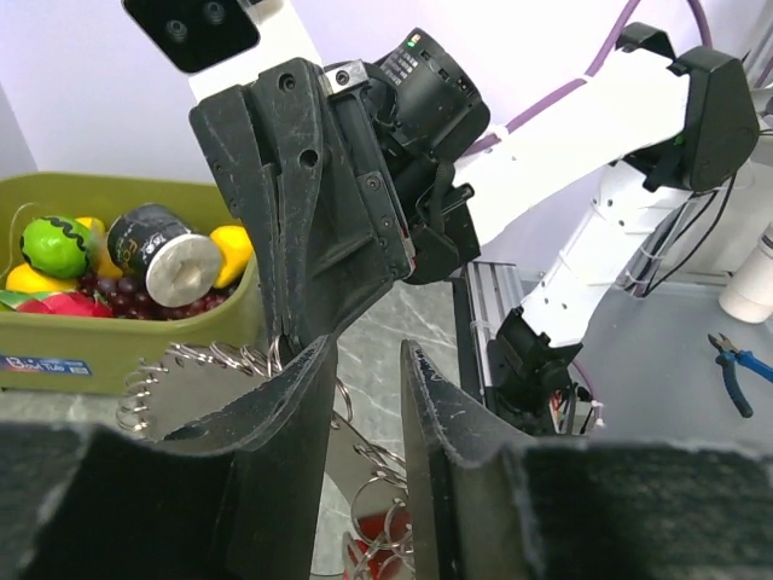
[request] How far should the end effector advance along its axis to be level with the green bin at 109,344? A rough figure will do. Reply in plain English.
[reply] For the fingertips to be even with the green bin at 109,344, the arm must advance 18 centimeters.
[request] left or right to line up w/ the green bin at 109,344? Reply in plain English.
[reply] Measured against the claw, the green bin at 109,344 lies left.
